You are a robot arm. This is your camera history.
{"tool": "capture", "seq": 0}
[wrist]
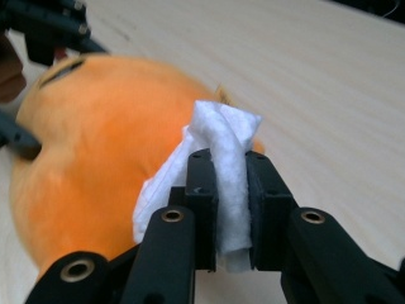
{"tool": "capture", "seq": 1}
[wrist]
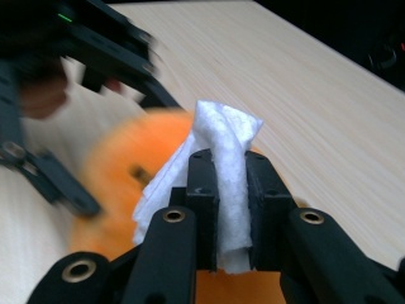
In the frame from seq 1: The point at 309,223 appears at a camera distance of six centimetres.
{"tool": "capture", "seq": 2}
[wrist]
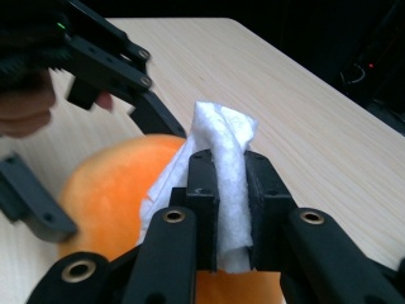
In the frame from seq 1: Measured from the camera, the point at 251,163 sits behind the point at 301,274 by three centimetres.
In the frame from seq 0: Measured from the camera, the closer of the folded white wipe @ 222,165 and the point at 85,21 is the folded white wipe @ 222,165.
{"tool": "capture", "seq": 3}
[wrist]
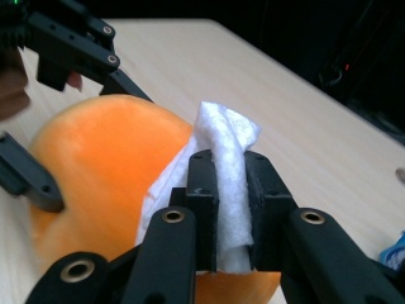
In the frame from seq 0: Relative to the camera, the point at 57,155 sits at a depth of thirteen centimetres.
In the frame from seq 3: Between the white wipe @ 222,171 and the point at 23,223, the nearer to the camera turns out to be the white wipe @ 222,171.
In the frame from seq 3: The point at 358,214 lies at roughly thirty-one centimetres from the camera.
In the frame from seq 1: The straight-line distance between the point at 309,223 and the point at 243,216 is two centimetres.
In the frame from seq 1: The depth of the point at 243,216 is eight centimetres.
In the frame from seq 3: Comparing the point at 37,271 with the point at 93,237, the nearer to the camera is the point at 93,237.
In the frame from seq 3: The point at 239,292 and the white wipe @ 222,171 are four centimetres apart.
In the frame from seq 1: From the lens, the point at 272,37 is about fifty-one centimetres away.
